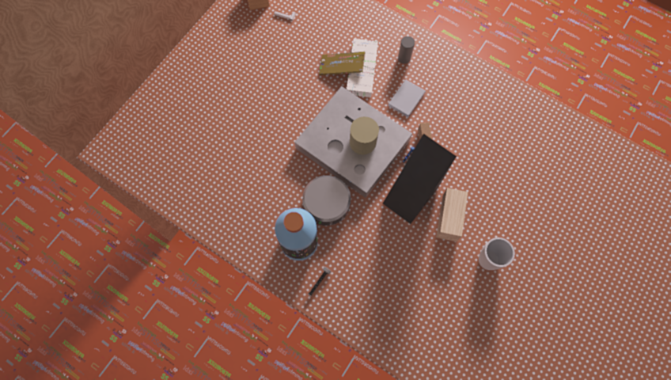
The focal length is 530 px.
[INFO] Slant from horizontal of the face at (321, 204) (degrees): 0
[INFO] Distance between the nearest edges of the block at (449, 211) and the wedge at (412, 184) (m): 0.014
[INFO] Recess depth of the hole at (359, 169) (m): 0.008
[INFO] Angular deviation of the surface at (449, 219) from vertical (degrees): 90
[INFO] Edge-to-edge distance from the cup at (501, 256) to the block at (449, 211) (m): 0.040
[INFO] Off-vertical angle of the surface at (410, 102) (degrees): 89
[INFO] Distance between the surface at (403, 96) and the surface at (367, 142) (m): 0.166
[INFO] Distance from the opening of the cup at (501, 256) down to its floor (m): 0.062
